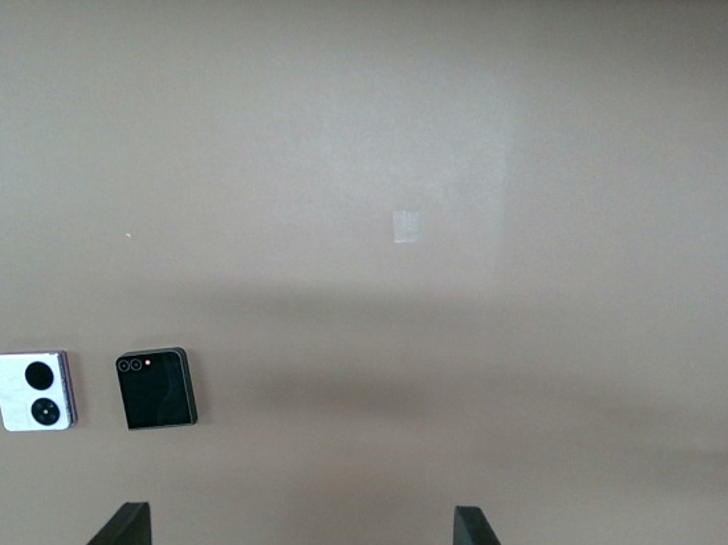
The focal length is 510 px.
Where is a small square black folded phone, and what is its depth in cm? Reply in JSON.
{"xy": [155, 389], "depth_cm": 53.7}
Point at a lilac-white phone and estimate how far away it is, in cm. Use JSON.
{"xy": [33, 392], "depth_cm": 54.1}
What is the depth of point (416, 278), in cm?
50.9
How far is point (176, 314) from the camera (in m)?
0.53
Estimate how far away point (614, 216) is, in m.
0.49
